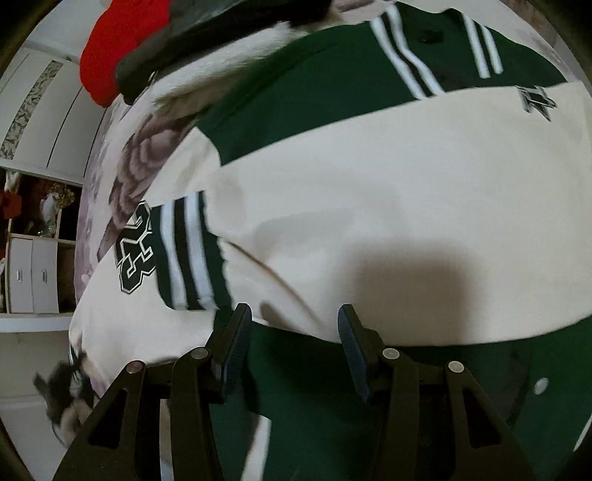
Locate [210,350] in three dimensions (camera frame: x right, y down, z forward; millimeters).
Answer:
(-33, 38, 76)

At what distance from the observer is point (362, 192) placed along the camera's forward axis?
4.93 inches

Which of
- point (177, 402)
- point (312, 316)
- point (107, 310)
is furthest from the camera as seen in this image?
point (107, 310)

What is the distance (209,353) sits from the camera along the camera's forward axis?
74mm

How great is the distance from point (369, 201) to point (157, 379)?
0.134 m

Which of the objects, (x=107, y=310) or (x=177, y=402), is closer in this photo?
(x=177, y=402)

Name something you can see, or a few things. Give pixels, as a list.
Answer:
- varsity jacket (370, 177)

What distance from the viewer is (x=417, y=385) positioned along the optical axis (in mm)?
55

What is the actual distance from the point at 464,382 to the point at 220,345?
0.094 metres

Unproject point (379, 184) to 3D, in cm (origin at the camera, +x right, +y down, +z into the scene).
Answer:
(4.7, -3.8, 12.1)

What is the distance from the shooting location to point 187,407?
4.8cm

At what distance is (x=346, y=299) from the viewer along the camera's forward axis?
0.127 m

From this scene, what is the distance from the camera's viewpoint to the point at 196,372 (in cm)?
6.3

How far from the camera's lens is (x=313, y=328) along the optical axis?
0.132m

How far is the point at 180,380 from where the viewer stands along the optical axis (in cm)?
5.8

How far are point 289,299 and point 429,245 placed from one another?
0.292 feet

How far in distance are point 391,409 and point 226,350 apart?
0.061 meters
